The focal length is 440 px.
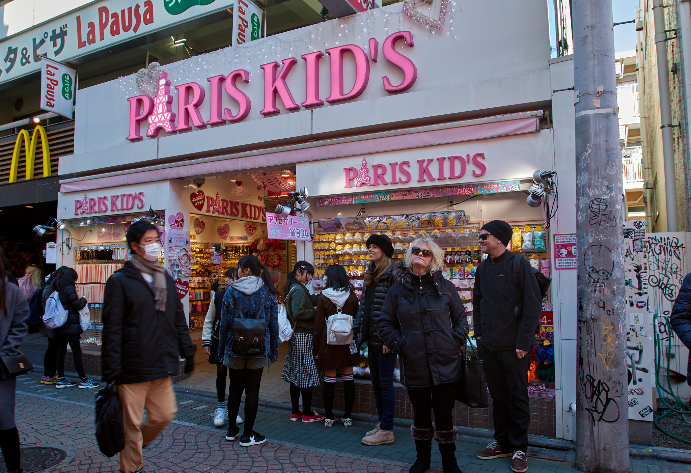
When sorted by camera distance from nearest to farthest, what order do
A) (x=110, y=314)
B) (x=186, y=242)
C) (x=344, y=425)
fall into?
(x=110, y=314) < (x=344, y=425) < (x=186, y=242)

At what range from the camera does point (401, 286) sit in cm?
374

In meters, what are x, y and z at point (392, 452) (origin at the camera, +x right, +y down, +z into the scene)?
(0.46, 2.12, 4.34)

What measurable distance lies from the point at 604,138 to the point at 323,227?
418 cm

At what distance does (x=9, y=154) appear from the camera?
1150 centimetres

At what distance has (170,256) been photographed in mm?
8180

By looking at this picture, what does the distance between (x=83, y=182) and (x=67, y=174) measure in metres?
0.87

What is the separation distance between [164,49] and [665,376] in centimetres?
1178

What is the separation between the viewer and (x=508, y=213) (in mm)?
5957

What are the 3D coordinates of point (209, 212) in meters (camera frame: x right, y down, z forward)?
(-2.84, -0.50, 9.22)

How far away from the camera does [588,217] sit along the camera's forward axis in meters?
3.84

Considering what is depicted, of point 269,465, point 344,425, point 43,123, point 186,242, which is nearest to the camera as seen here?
point 269,465

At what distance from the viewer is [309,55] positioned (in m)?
7.09

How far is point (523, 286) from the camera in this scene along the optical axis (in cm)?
401

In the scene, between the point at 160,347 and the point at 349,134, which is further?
the point at 349,134

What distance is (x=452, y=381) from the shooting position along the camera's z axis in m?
3.50

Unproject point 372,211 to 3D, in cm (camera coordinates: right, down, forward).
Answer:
(42, -39, 684)

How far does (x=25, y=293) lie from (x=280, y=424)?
795 cm

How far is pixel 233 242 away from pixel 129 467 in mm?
7481

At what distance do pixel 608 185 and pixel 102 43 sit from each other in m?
10.6

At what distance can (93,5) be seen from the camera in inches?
402

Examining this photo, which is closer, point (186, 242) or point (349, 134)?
point (349, 134)

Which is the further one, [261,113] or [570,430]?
[261,113]
